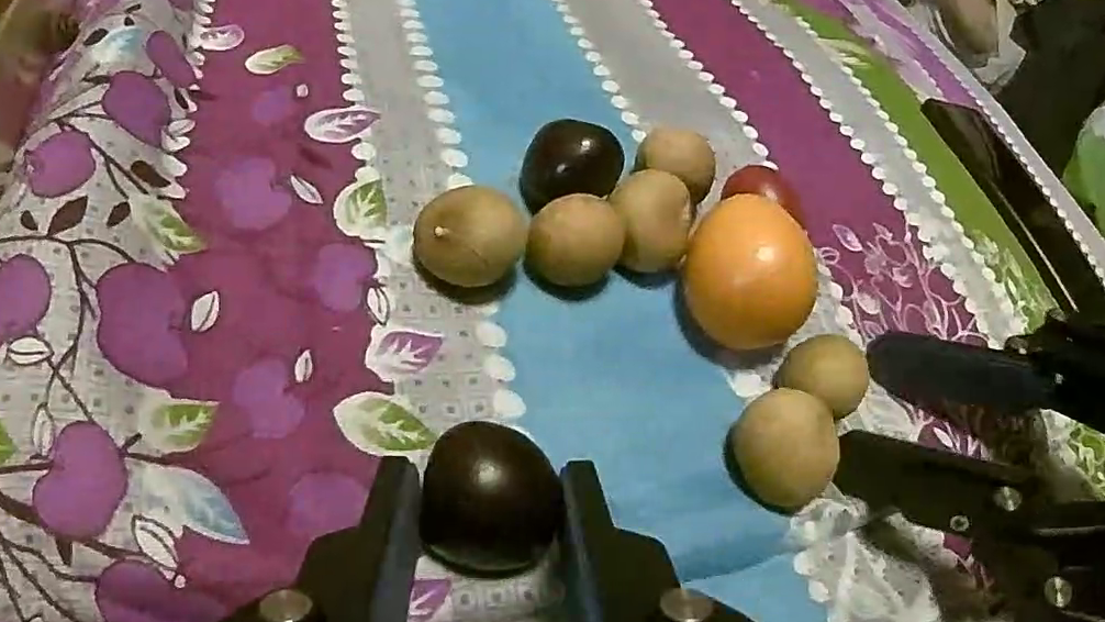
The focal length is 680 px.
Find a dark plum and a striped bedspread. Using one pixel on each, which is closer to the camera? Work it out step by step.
Dark plum: at (491, 498), depth ~ 11.0 cm
Striped bedspread: at (234, 193), depth ~ 14.7 cm
Depths: 11.0 < 14.7
Closer to the camera: dark plum
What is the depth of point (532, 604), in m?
0.116
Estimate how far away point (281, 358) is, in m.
0.127
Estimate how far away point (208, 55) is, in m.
0.180
